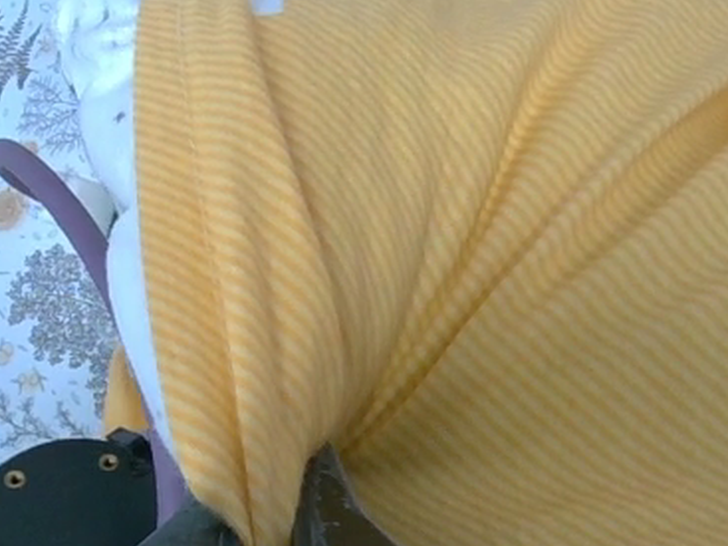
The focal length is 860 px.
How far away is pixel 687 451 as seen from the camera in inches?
6.40

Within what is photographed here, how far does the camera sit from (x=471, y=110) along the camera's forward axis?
16.8 centimetres

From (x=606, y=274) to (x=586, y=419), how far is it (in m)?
0.029

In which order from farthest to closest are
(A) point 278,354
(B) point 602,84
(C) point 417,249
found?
(B) point 602,84 > (C) point 417,249 > (A) point 278,354

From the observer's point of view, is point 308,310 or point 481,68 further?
point 481,68

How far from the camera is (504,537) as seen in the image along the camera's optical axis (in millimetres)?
157

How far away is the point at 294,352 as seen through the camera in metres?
0.124

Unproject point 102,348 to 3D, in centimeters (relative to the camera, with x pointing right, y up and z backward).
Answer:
(-15.5, -4.4, -49.3)

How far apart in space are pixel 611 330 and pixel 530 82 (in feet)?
0.169

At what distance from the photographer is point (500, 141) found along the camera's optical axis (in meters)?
0.169

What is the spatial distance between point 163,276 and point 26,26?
536 mm

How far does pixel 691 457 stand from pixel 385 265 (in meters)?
0.068

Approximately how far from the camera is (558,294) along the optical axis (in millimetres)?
170

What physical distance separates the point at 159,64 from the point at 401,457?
3.25 inches

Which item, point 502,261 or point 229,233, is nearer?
point 229,233

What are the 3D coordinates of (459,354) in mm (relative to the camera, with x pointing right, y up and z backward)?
(18, -16, -164)

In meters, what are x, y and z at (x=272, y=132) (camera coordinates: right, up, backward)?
(-0.015, 0.022, -0.138)

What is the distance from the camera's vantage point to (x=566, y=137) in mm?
177

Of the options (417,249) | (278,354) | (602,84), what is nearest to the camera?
(278,354)

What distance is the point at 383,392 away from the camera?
6.20 inches

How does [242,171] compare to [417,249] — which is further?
[417,249]

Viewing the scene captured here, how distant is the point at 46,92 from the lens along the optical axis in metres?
0.566

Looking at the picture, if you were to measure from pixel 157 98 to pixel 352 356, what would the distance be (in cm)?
5.2
